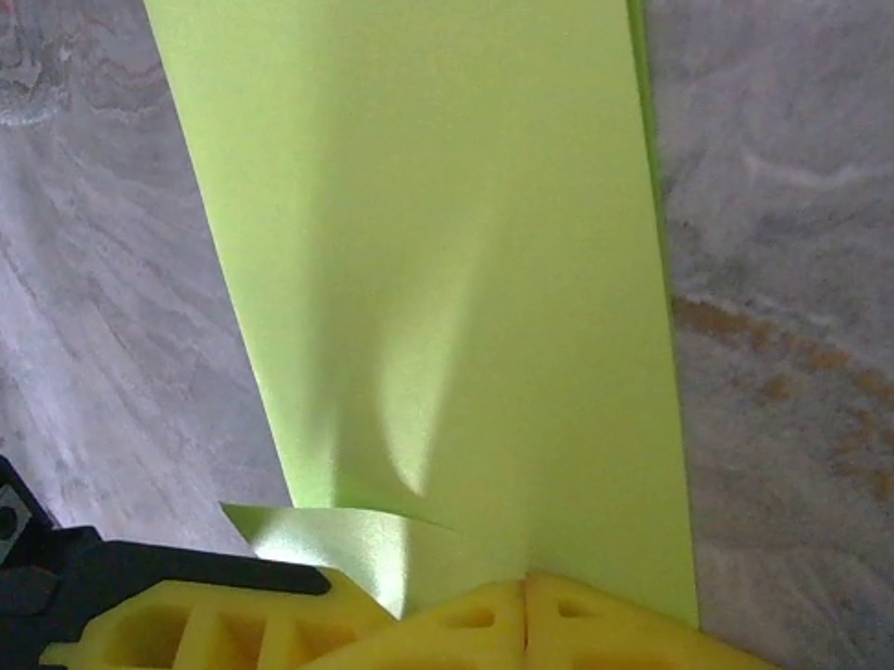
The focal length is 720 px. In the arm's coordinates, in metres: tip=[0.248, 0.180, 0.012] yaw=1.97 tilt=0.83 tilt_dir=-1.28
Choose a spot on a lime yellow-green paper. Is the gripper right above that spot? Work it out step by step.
Lime yellow-green paper: pixel (400, 72)
Spot straight below the gripper: (539, 605)
Gap right in the image: about -0.019 m
Gap up in the image: about 0.066 m
Image right, in the arm's axes = (cos(yaw), sin(yaw)) = (cos(1.97), sin(1.97)) = (-0.389, 0.921)
Image up, in the arm's axes = (-sin(yaw), cos(yaw)) = (-0.921, -0.389)
Move = gap right * image right + gap up * image up = -0.019 * (-0.389, 0.921) + 0.066 * (-0.921, -0.389) = (-0.053, -0.043) m
Target = tip + move = (0.248, 0.180) + (-0.053, -0.043) = (0.195, 0.137) m
Distance to move = sqrt((-0.053)^2 + (-0.043)^2) = 0.068 m
Lined up (within 0.02 m)? 0.068 >= 0.02, so no
